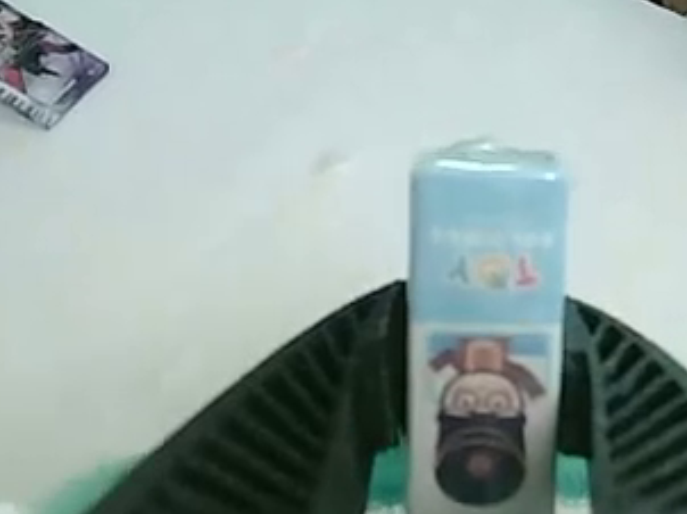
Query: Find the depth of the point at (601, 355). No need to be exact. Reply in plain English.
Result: I'd estimate 124 mm.
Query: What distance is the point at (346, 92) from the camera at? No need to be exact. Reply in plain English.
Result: Estimated at 502 mm.
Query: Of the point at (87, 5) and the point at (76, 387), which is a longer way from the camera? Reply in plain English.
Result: That would be the point at (87, 5).
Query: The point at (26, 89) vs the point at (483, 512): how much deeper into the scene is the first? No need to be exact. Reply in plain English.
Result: Just about 373 mm.
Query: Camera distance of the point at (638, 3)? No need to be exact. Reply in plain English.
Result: Close to 532 mm.
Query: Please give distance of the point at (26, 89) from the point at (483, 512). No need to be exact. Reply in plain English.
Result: Straight line: 422 mm.
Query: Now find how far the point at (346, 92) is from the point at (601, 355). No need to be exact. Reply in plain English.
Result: approx 390 mm
